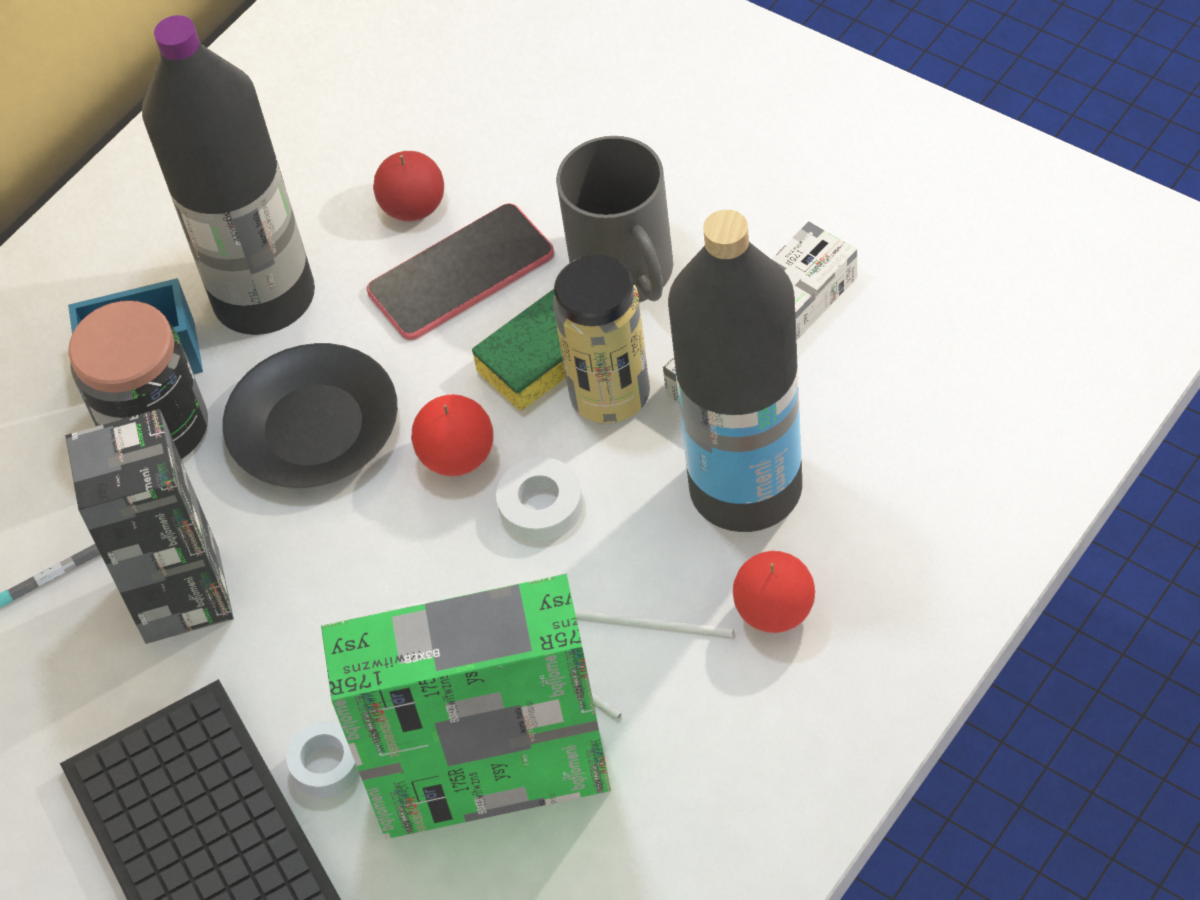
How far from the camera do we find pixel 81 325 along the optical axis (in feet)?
6.04

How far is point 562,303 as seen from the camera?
1783 mm

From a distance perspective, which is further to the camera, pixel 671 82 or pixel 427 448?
pixel 671 82

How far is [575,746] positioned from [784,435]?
27.9 cm

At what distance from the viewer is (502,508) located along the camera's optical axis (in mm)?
1831

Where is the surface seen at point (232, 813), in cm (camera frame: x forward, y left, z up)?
(170.7, 26.3, -26.0)

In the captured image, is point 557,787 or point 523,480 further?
point 523,480

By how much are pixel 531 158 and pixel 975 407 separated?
0.46 m

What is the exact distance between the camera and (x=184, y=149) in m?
1.79

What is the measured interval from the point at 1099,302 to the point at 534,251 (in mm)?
463

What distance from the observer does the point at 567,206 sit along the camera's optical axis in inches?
73.90

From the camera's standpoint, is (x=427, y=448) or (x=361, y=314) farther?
(x=361, y=314)

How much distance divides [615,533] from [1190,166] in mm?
1302

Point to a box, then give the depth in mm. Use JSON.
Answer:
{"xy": [149, 525], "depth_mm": 1695}

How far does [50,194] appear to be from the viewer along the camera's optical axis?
211.9 cm

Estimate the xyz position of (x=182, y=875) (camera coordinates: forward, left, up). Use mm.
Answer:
(1683, 294, -300)

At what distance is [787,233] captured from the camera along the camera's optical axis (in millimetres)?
1982

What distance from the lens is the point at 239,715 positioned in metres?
1.77
